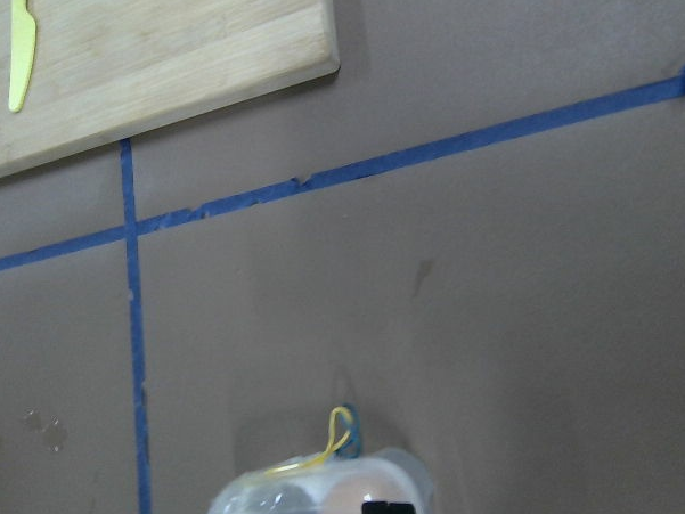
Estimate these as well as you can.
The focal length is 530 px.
**Quick one: depth of the spot at pixel <219, 405>?**
12.7 inches

**Ranking the spot at pixel <325, 146> and the spot at pixel <641, 63> by distance from the camera, which comes out farther?**
The spot at pixel <325, 146>

**What is the depth value of the spot at pixel <201, 353>?**
13.1 inches

**Camera-to-spot at pixel <556, 38> range?**
10.7 inches

**How far into the scene is the spot at pixel <136, 243>, counting from the camera?**
14.1 inches

**Where along the depth axis is the spot at pixel <596, 102>, counting from the camera?**
10.3 inches

